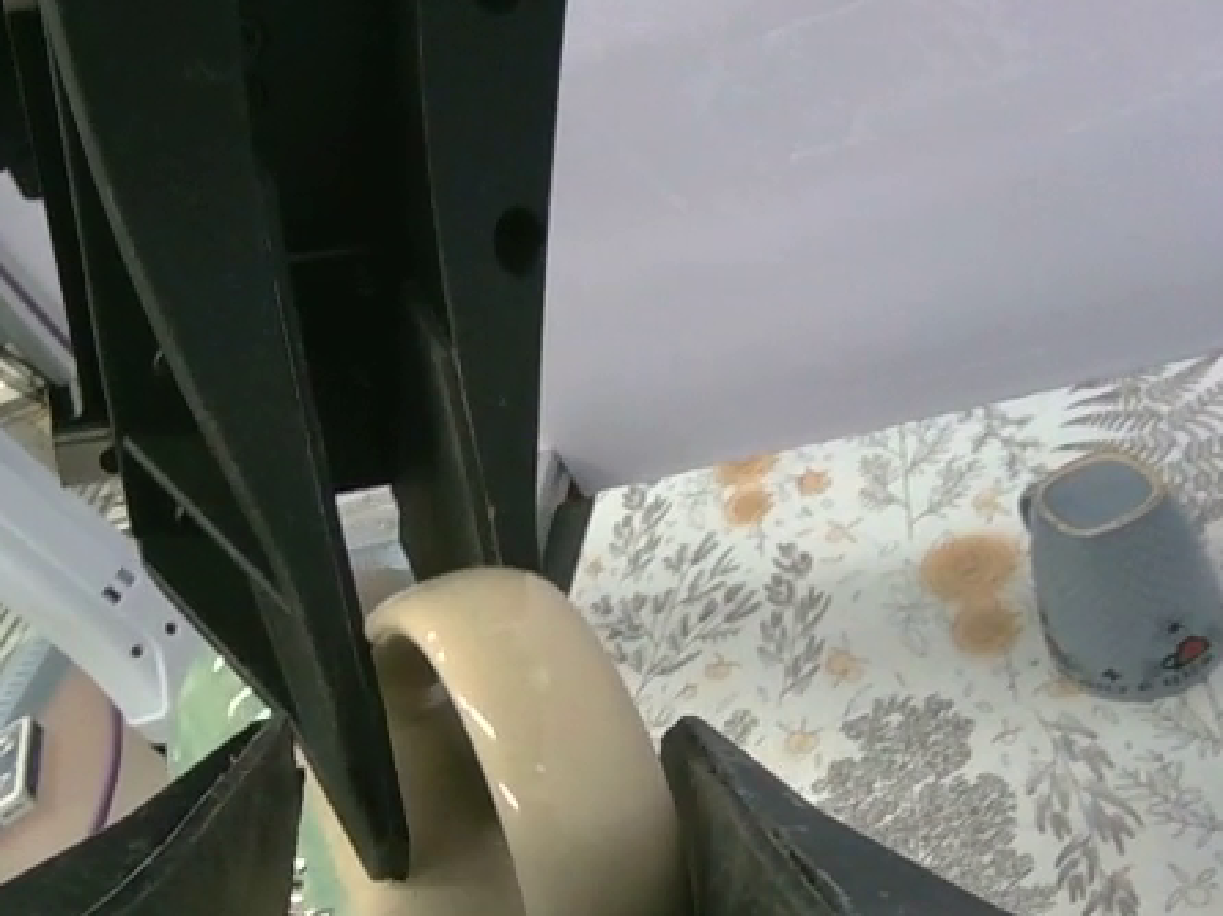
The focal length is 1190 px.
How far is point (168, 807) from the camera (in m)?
0.107
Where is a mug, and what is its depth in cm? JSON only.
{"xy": [1128, 591], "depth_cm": 44.6}
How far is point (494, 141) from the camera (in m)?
0.159
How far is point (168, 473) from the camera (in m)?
0.179
